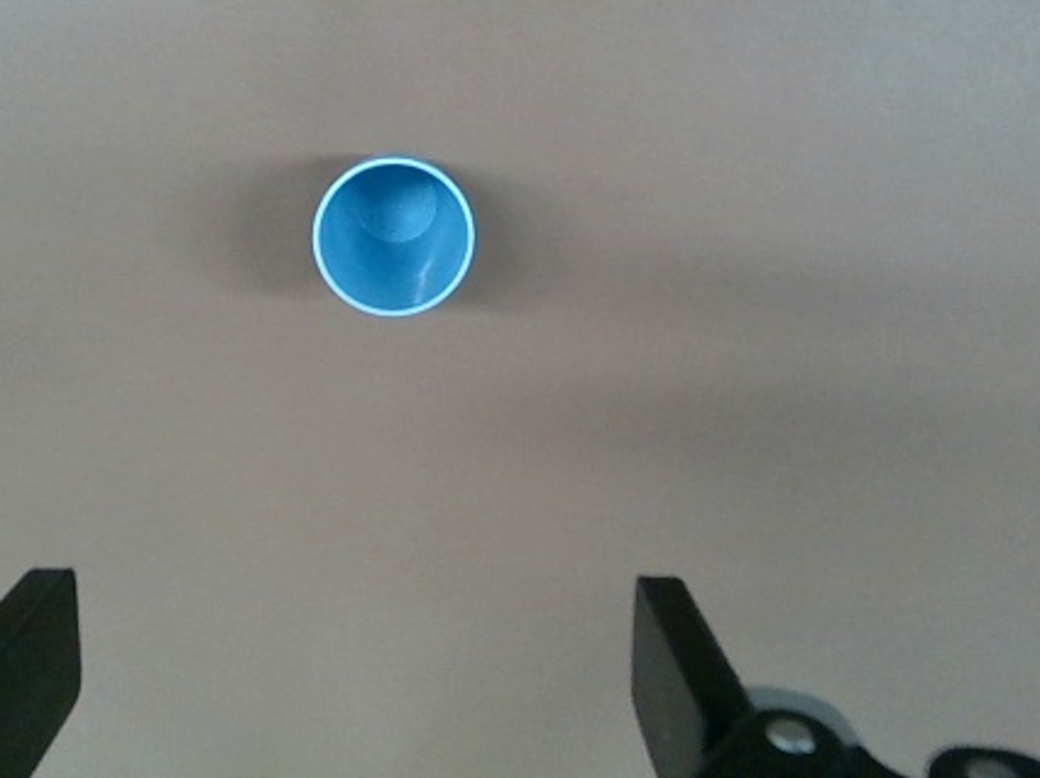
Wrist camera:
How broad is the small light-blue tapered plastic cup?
0.086 m
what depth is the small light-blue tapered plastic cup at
0.562 m
